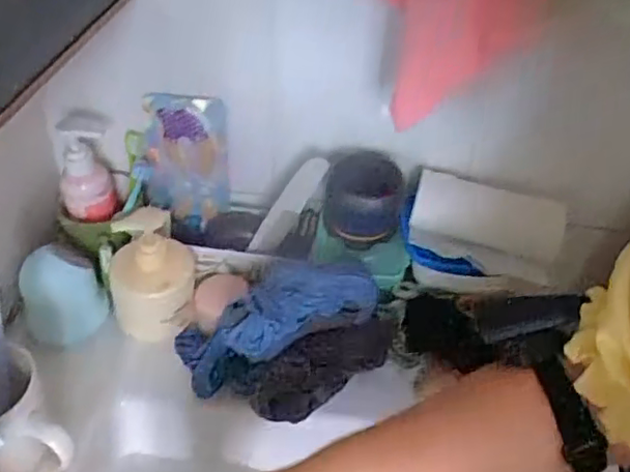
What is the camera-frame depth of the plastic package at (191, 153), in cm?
65.1
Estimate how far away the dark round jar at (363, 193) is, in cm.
61.7
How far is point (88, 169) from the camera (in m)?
0.610
